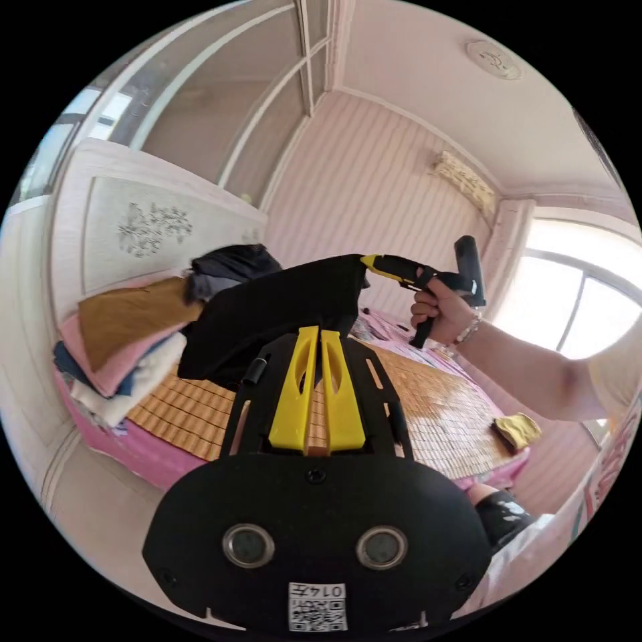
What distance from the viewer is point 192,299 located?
41.8 centimetres

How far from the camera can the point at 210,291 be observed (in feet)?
1.479

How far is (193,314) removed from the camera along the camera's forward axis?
15.96 inches

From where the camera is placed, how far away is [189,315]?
397 millimetres
